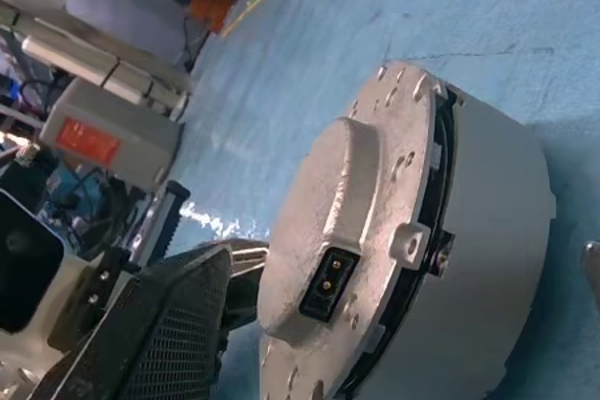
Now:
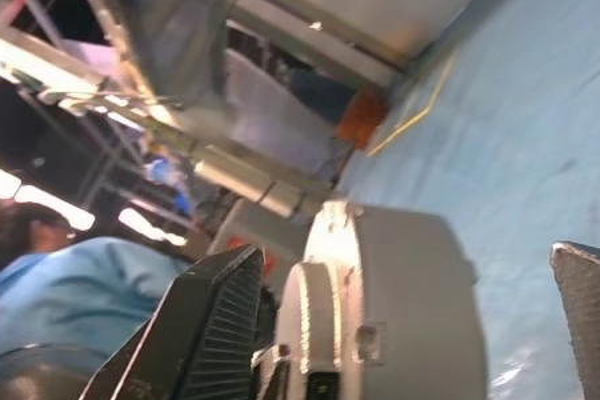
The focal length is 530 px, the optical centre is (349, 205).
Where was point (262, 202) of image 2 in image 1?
[105, 85]
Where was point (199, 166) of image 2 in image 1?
[26, 42]
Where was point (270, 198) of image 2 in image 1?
[114, 81]
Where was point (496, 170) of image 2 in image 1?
[321, 30]
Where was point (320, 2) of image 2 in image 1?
out of view
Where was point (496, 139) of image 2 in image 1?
[326, 2]
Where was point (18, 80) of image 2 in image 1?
out of view
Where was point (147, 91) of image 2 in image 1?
out of view
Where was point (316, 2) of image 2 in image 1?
out of view
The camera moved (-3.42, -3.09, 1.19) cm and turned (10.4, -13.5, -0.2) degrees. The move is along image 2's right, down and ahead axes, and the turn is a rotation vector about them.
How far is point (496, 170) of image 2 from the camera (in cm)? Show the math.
Match in image 1: (321, 30)
Lens distortion: small
Corrected for the turn = (321, 30) rotated by (-10.4, 13.5, 0.2) degrees = (446, 130)
Shift in x = 446 - 496 = -50 px
Pixels from centre = 446 - 349 = 97 px
Depth = (focal length * move right - pixels from centre * move ahead) / shift = (530 * (-3.42) - 97 * 1.19) / (-50) = (-1812.6 - 115.43) / (-50) = -1928.03 / (-50) = 38.6 cm
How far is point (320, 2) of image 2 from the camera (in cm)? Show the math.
Match in image 1: out of view, so can't triangulate
Depth ~ 100.3 cm
